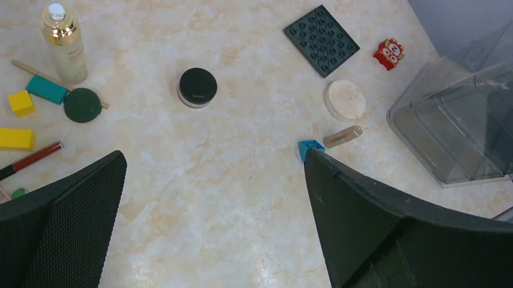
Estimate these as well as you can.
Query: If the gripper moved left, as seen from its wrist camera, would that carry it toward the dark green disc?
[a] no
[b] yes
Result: [b]
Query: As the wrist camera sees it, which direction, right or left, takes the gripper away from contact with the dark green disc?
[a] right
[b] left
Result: [a]
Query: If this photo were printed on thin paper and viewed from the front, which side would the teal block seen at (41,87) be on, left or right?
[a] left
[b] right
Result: [a]
